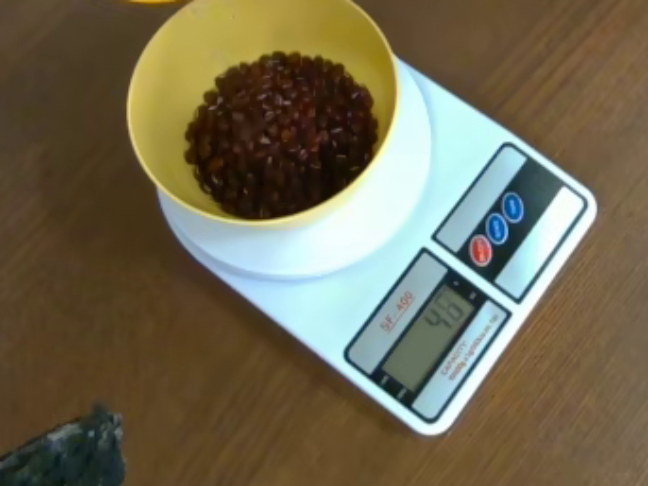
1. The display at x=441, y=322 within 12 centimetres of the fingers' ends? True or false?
False.
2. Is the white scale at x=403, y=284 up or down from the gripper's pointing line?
It's down.
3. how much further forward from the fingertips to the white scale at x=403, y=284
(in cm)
Something like 19.5 centimetres.
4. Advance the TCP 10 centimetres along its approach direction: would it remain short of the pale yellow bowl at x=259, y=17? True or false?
True.
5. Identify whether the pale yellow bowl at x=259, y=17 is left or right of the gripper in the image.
Confirmed: left.
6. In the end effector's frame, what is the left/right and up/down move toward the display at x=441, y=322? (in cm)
Shift 1.3 centimetres right and 9.9 centimetres down.
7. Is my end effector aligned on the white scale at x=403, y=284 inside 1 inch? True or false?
False.
